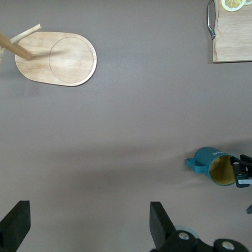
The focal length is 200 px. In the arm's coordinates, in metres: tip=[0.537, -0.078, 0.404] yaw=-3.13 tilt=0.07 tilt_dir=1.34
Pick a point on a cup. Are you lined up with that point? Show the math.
Cup: pixel (206, 160)
Spot straight below the gripper: (102, 126)
Error right in the image ≈ 0.263 m
Error up in the image ≈ -0.079 m
Image right, in the arm's axes = (cos(yaw), sin(yaw)) = (cos(-3.13), sin(-3.13)) = (-1.000, -0.012)
Image up, in the arm's axes = (-sin(yaw), cos(yaw)) = (0.012, -1.000)
Move = error right × image right + error up × image up = 0.263 × (-1.000, -0.012) + (-0.079) × (0.012, -1.000) = (-0.264, 0.076) m
New position = tip + move = (0.537, -0.078) + (-0.264, 0.076) = (0.273, -0.002) m
Length of the move = √((-0.264)² + 0.076²) = 0.275 m
Lined up (within 0.02 m)? 0.275 ≥ 0.02, so no
